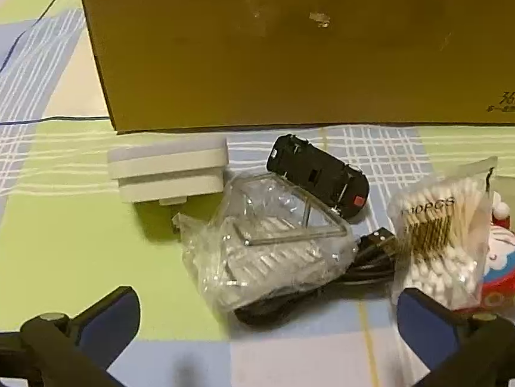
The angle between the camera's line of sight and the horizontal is 51°.
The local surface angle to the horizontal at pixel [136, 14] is 89°.
